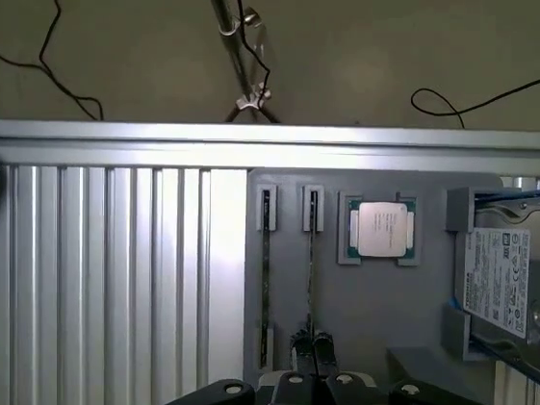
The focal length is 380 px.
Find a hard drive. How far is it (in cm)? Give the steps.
Location: (523, 260)
Opposite edges: (521, 193), (521, 370)
Size in pixels = 370 - 193 = 177 px
True size: about 10.3 cm
Distance from the camera = focal length * true size / size in pixels = 380 * 10.3 / 177 = 22.1 cm
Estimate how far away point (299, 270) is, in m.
0.305
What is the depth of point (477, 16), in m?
1.167
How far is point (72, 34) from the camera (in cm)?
113.8
